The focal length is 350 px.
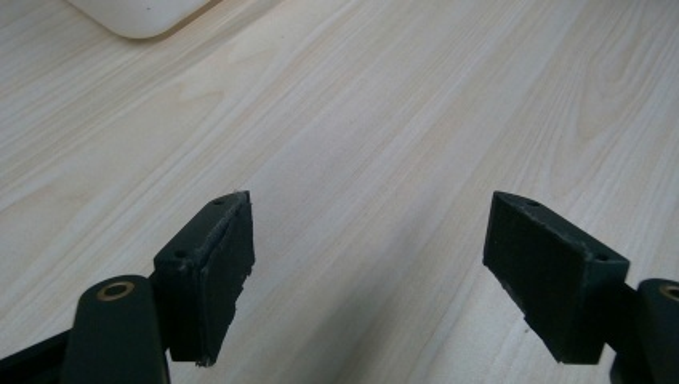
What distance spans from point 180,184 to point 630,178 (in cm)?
21.9

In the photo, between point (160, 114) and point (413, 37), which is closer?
point (160, 114)

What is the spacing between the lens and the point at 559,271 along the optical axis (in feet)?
0.242

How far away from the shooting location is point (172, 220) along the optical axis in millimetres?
152

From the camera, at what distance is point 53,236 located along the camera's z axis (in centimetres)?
14.7

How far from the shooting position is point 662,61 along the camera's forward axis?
0.686 feet

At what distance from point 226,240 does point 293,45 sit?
0.523 feet

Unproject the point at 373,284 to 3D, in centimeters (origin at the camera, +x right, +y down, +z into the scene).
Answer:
(1.5, 3.8, 14.3)

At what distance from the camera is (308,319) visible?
136 mm

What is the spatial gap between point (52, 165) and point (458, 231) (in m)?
0.191

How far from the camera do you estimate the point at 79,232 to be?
0.148m

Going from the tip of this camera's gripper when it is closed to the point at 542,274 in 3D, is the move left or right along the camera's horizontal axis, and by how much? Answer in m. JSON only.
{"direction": "right", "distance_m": 0.036}

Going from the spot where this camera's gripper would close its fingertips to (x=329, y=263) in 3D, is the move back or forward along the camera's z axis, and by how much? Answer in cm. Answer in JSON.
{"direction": "forward", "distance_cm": 3.4}

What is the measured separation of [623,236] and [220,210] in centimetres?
17.6

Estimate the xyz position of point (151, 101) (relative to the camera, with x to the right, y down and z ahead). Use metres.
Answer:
(-0.098, -0.047, 0.180)

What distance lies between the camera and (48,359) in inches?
2.30

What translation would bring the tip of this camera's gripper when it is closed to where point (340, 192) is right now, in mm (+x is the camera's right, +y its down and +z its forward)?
(-10, -6, 49)

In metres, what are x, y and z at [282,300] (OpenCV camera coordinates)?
(-0.022, 0.044, 0.139)

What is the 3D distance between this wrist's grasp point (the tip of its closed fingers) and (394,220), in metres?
0.047

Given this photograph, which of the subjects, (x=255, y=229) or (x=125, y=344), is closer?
(x=125, y=344)

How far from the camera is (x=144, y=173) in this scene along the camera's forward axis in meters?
0.162

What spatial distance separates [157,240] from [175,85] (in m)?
0.088

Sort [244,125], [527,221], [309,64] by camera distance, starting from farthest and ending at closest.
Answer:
1. [309,64]
2. [244,125]
3. [527,221]

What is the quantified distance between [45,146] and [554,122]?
259mm

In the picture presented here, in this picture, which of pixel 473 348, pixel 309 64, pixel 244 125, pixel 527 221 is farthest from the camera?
pixel 309 64

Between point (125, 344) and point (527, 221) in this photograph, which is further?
point (527, 221)

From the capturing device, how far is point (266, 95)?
185 millimetres
